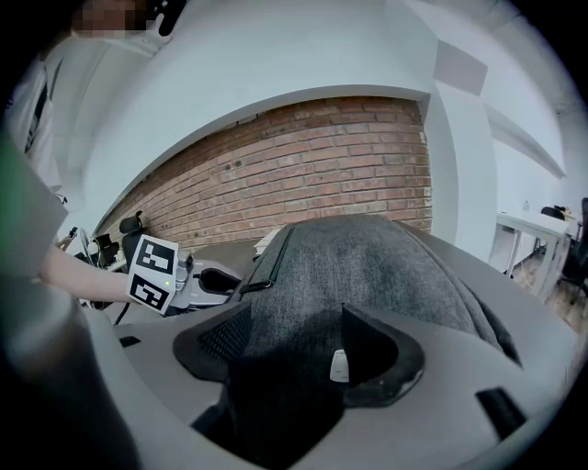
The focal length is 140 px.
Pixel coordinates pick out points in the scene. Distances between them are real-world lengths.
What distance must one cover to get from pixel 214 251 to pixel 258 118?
2.516 feet

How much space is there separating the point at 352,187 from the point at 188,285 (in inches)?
28.73

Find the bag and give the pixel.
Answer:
(367, 266)

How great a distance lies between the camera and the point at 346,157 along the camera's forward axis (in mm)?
610

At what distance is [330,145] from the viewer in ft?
1.986

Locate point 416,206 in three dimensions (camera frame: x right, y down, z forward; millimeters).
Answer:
(676, -168, 611)

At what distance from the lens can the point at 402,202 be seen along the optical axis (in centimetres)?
62.2

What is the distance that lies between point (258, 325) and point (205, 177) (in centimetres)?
94.8

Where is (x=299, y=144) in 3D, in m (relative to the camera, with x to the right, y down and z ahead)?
(0.024, -0.465, 0.626)

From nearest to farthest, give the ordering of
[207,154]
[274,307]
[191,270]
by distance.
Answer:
[274,307], [191,270], [207,154]

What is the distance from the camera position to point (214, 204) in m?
0.787

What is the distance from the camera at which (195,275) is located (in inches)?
7.89

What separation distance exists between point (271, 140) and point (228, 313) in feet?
2.601

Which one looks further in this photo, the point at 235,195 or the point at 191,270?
the point at 235,195

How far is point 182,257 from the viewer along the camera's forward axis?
179mm

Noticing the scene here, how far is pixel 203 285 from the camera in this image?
0.199 m

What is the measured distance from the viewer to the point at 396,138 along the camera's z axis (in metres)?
0.532

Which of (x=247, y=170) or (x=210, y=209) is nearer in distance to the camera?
(x=247, y=170)
